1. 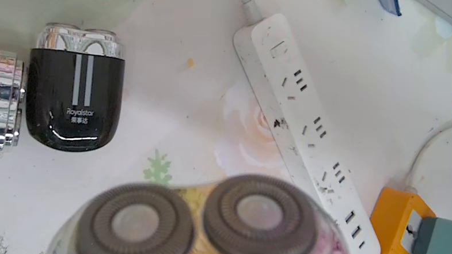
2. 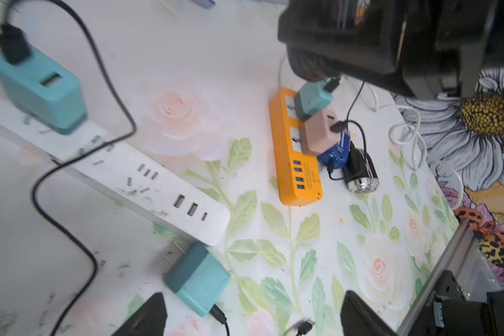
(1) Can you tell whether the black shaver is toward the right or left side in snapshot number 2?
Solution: Right.
